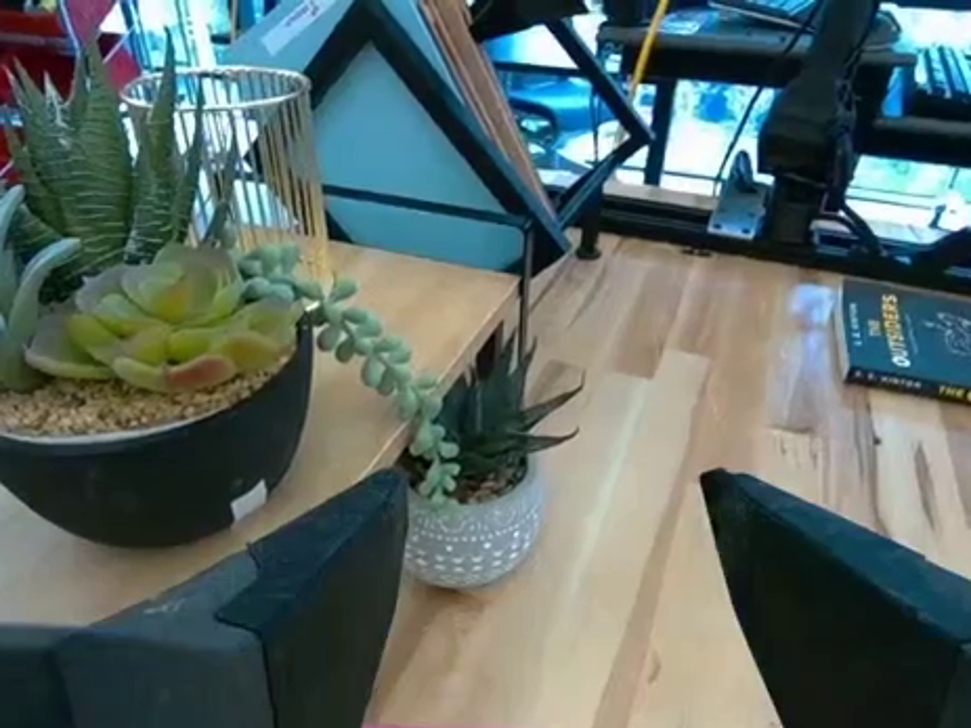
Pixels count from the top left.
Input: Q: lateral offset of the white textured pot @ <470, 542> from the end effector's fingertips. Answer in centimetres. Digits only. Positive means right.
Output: -2.9
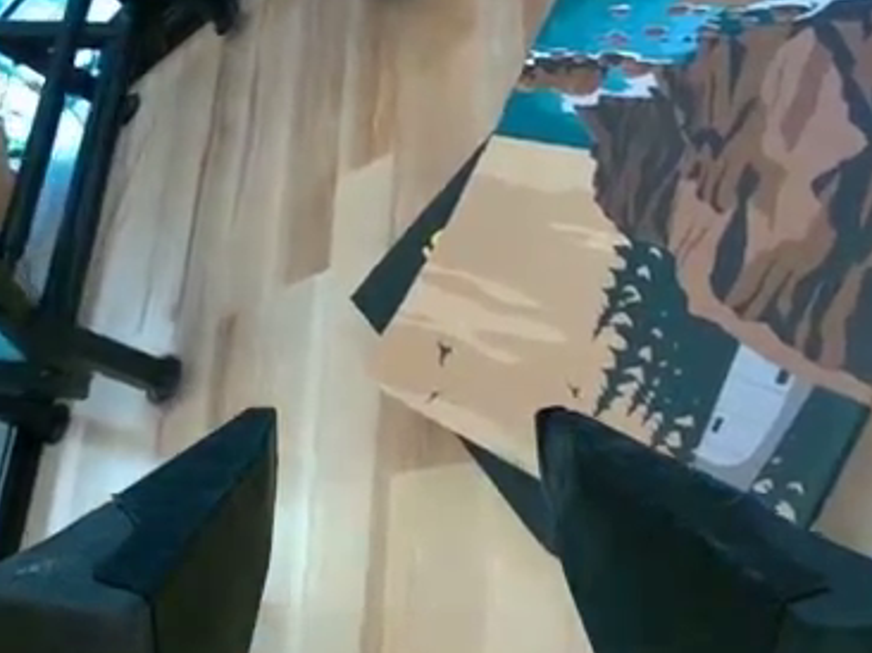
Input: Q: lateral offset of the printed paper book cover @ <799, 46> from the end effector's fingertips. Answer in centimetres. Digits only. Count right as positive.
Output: 12.4
